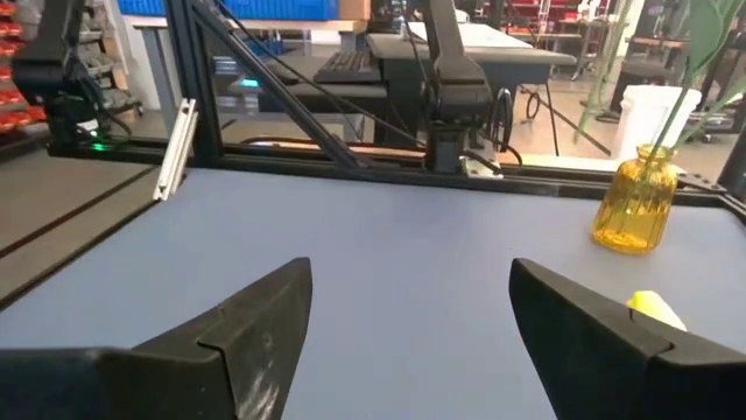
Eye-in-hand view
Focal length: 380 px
Measured left/right from the fingertips, the vase sits 10.2 in to the right.
Along the tool axis, the vase sits beyond the tool tip by 10.6 in.
